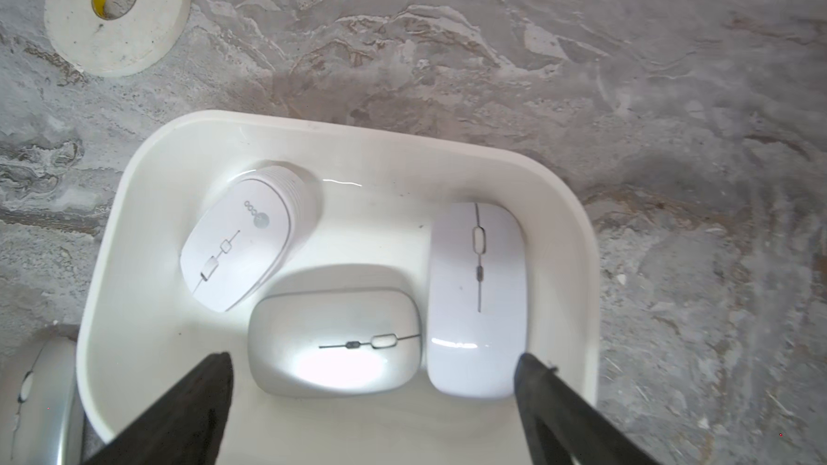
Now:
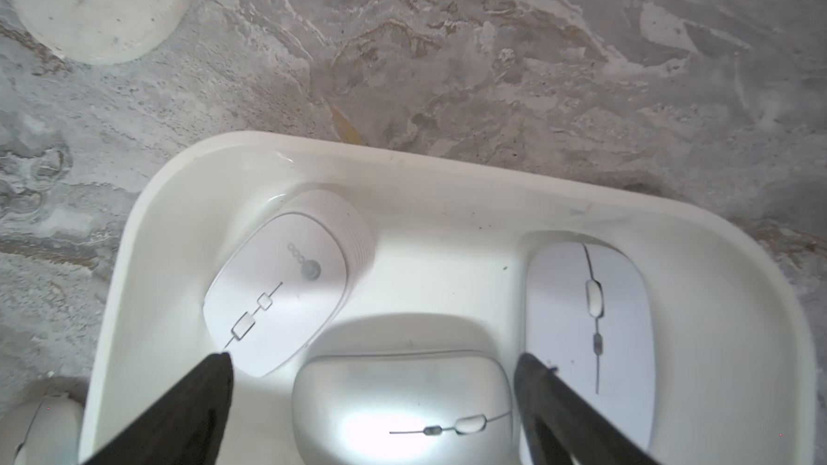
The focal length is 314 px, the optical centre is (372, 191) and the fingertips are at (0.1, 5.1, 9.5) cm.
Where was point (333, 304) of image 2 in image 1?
[279, 247]
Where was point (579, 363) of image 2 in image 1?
[465, 289]
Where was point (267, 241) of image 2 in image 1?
[228, 201]
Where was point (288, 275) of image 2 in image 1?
[244, 225]
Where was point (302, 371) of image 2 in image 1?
[256, 308]
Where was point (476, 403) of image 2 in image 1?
[390, 326]
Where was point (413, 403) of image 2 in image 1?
[340, 327]
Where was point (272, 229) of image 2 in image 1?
[233, 192]
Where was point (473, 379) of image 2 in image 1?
[388, 308]
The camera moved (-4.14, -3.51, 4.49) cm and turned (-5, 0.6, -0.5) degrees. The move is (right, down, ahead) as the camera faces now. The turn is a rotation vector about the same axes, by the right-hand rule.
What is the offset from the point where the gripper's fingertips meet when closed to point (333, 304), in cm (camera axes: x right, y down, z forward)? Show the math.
In image 1: (279, 247)
Lens distortion: small
Corrected for the turn = (279, 247) rotated by (5, -0.6, 0.5) degrees = (276, 218)
Shift in y = 218 - 304 = -86 px
Pixels from centre = 218 - 191 = 27 px
Depth = (focal length * move down - pixels from centre * move ahead) / shift = (314 * (-3.51) - 27 * 4.49) / (-86) = (-1102.14 - 121.23) / (-86) = -1223.37 / (-86) = 14.2 cm
Right of the camera: about -1.8 cm
Down from the camera: about 4.8 cm
From the fingertips = (right, down, depth) - fingertips = (-1.8, 4.8, 14.2) - (0.1, 5.1, 9.5) = (-1.9, -0.3, 4.7) cm
Between the fingers? no
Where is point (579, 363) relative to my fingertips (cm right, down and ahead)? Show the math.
In image 1: (465, 289)
Lens distortion: small
Corrected for the turn = (465, 289) rotated by (5, -0.6, 0.5) degrees = (459, 260)
Shift in x = 459 - 579 = -120 px
Pixels from centre = 459 - 372 = 87 px
Depth = (focal length * move right - pixels from centre * move ahead) / shift = (314 * (-4.14) - 87 * 4.49) / (-120) = (-1299.96 - 390.63) / (-120) = -1690.59 / (-120) = 14.1 cm
Right of the camera: about 9.3 cm
Down from the camera: about 7.3 cm
From the fingertips = (right, down, depth) - fingertips = (9.3, 7.3, 14.1) - (0.1, 5.1, 9.5) = (9.2, 2.2, 4.6) cm
Between the fingers? no
